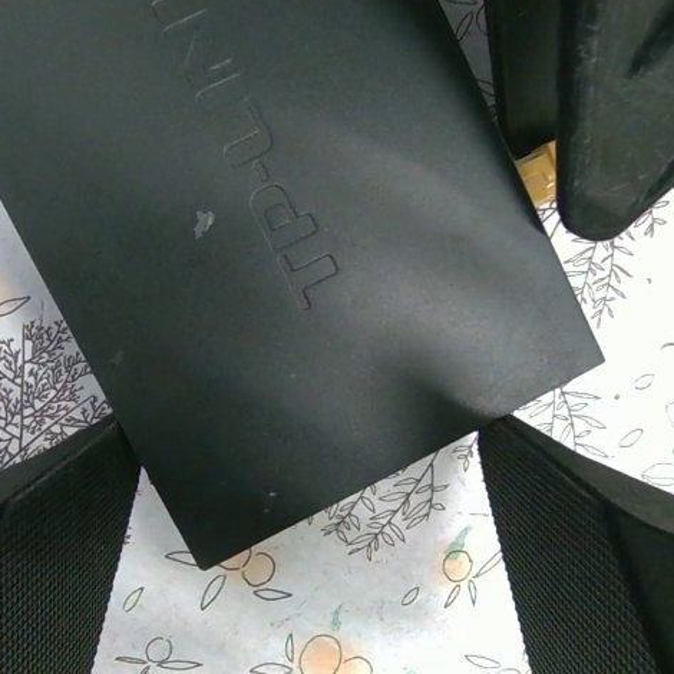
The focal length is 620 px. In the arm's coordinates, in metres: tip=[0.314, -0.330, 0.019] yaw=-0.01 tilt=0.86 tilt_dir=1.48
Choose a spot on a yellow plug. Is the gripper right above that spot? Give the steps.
Yellow plug: pixel (537, 165)
Going straight down, the gripper lands at: (313, 414)
Error right in the picture: about 0.055 m
Error up in the picture: about 0.061 m
Picture right, in the arm's axes = (cos(yaw), sin(yaw)) = (cos(-0.01), sin(-0.01)) = (1.000, -0.010)
Picture up, in the arm's axes = (-sin(yaw), cos(yaw)) = (0.010, 1.000)
Move = error right * picture right + error up * picture up = 0.055 * (1.000, -0.010) + 0.061 * (0.010, 1.000) = (0.056, 0.060) m
New position = tip + move = (0.314, -0.330) + (0.056, 0.060) = (0.370, -0.270) m
Length of the move = sqrt(0.056^2 + 0.060^2) = 0.082 m
Lined up (within 0.02 m)? 0.082 >= 0.02, so no
